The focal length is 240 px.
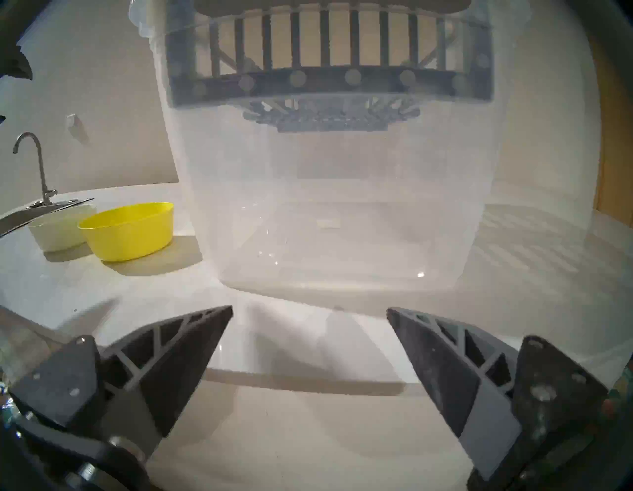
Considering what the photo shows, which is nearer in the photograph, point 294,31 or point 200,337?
point 200,337

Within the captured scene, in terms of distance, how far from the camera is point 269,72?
0.135 metres

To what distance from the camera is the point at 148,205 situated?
0.326 m

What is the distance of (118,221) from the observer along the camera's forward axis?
306 mm

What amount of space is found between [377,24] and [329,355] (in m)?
0.194

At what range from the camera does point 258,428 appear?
0.335 ft

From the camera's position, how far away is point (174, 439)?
92 millimetres

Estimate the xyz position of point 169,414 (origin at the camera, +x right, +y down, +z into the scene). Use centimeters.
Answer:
(-4.3, 5.2, 6.2)

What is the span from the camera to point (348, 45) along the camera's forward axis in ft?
0.410

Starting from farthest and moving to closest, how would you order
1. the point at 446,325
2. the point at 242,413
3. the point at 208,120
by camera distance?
the point at 208,120
the point at 242,413
the point at 446,325

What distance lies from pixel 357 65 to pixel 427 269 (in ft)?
0.514

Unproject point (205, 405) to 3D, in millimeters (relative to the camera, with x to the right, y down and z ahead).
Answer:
(-55, 83, 111)

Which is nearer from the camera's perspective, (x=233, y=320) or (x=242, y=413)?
(x=242, y=413)

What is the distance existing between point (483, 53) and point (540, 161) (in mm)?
1060

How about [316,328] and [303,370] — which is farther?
[316,328]

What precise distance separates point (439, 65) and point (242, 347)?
0.209 metres

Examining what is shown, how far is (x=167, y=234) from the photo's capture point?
0.290 m

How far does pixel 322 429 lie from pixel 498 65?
0.227 metres

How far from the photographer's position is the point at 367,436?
0.323 ft

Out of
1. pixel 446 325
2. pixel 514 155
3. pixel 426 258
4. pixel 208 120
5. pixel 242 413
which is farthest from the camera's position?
pixel 514 155

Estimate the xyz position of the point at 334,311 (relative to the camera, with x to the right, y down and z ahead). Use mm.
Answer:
(16, 51, 176)

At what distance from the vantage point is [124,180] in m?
1.164

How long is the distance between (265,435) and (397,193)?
0.528ft
